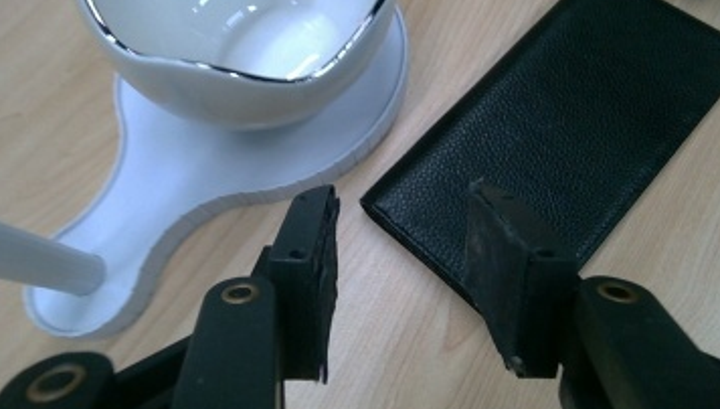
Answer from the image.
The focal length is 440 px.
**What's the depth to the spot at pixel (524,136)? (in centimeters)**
It's about 20.8 cm away.

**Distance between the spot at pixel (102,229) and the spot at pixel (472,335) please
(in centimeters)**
I'd say 18.7 cm.

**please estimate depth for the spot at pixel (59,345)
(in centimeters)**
Close to 21.3 cm.

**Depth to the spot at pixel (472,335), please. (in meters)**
0.196 m or so.

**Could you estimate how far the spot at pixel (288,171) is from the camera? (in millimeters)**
Somewhere near 220 mm.

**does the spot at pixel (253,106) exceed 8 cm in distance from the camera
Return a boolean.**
True

